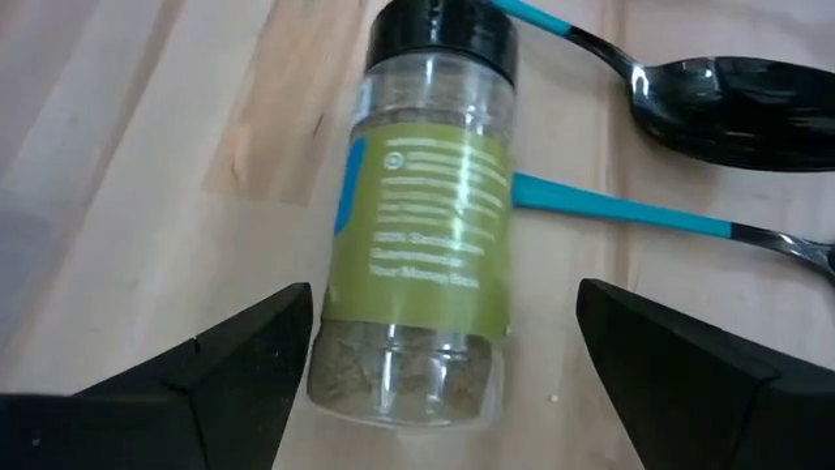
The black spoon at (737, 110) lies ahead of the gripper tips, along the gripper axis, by 3.2 centimeters.
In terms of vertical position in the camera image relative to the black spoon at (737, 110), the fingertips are further down.
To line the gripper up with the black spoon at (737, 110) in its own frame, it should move 8.4 centimeters to the right and 4.7 centimeters up.
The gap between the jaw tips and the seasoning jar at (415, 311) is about 2.1 centimeters.
